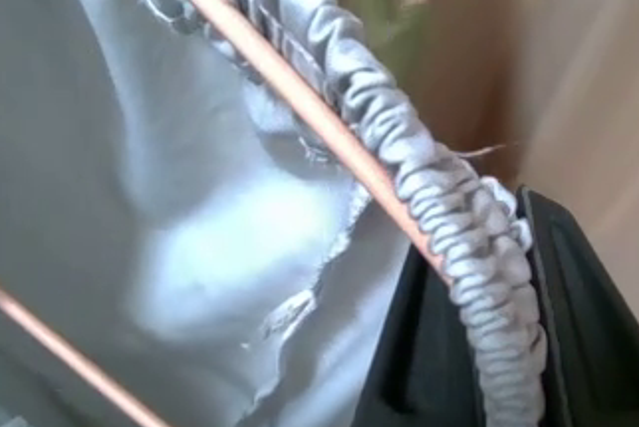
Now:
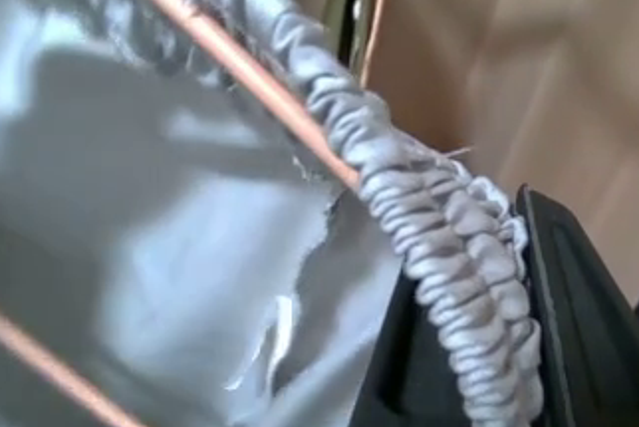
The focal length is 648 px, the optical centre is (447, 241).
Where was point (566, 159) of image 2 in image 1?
[637, 76]
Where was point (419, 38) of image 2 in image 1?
out of view
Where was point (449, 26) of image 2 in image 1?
out of view
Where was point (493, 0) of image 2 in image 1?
out of view
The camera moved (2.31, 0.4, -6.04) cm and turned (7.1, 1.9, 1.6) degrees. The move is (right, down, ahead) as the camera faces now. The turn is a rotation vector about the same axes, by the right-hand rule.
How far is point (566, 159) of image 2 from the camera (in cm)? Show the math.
In image 1: (637, 76)
Lens distortion: small
Without the rotation = (637, 76) rotated by (-7.1, -1.9, -1.6) degrees = (606, 156)
Disparity in x = 606 - 566 = 40 px
Pixels from centre = 606 - 447 = 159 px
Depth = (focal length × move right - pixels from centre × move ahead) / disparity = (648 × 2.31 - 159 × (-6.04)) / 40 = (1496.88 - (-960.36)) / 40 = 2457.24 / 40 = 61.4 cm
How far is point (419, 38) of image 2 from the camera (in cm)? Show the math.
In image 1: out of view, so can't triangulate
Depth ≈ 60.8 cm
